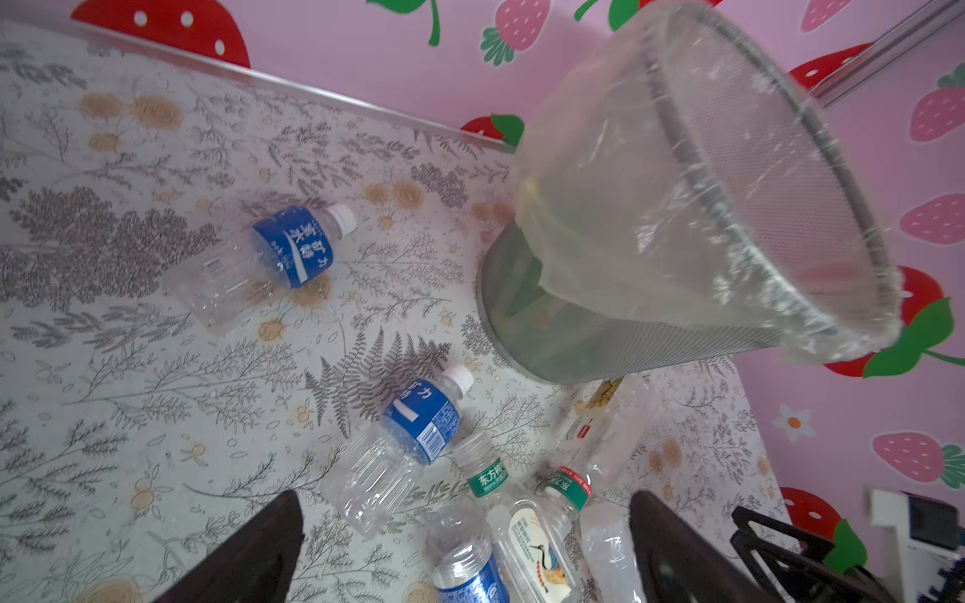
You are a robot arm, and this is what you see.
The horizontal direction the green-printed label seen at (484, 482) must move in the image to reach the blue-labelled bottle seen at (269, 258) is left.
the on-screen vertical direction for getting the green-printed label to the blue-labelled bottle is up
